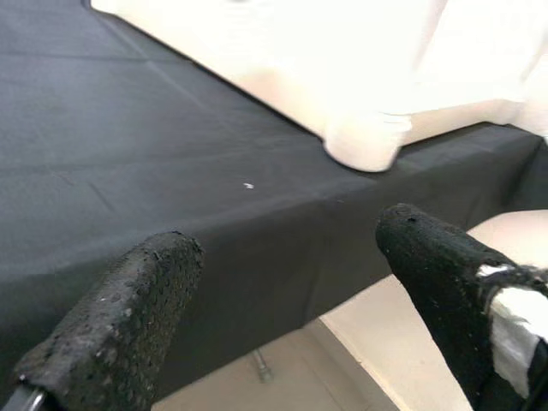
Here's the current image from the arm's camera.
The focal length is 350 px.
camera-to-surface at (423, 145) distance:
0.306 metres
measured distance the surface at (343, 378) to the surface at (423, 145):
0.722 metres
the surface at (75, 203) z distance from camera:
0.167 metres
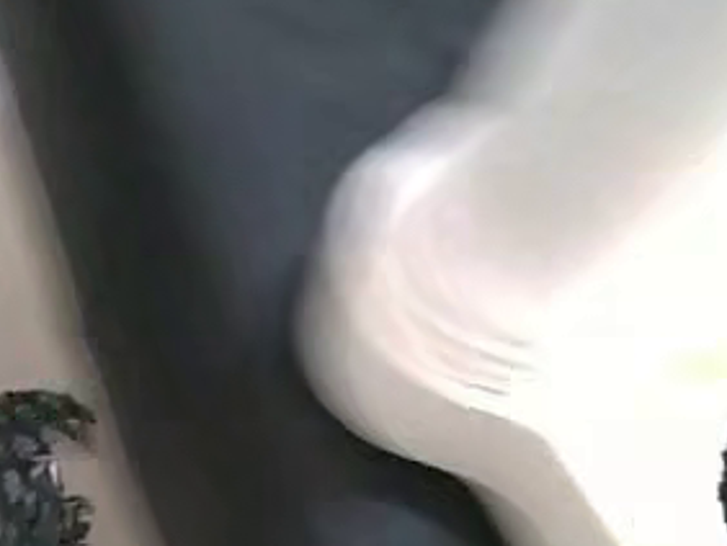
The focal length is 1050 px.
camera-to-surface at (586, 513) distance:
0.175 metres
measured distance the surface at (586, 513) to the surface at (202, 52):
0.120 metres
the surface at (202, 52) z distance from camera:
0.219 metres
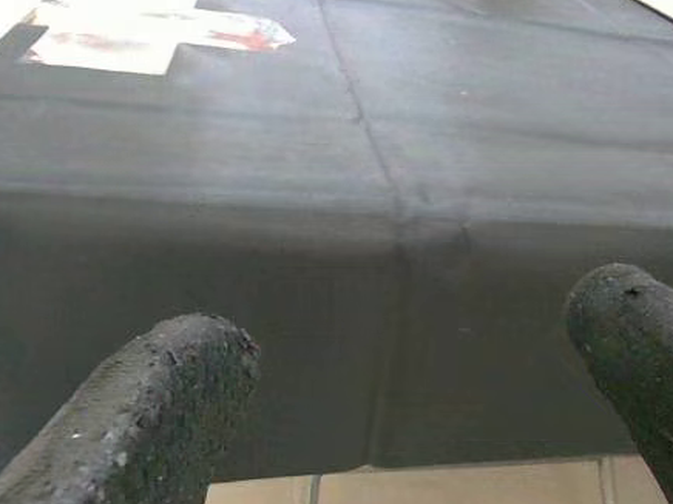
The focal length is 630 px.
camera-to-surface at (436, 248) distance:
0.209 metres
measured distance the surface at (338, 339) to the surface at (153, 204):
0.073 metres
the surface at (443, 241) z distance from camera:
0.210 metres
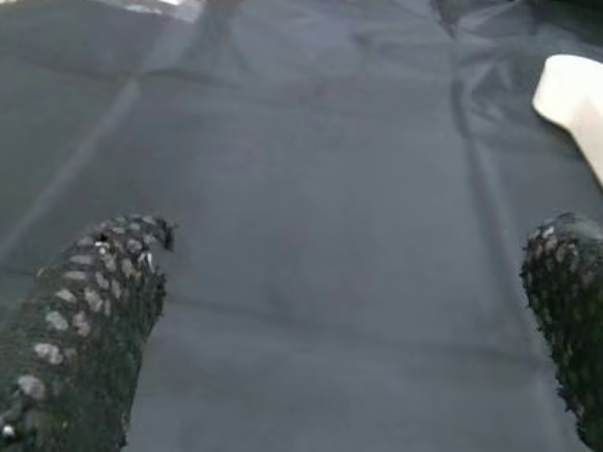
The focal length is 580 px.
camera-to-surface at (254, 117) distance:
0.360 metres
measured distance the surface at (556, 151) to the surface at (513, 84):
0.092 metres
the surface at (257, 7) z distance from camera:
0.506 metres
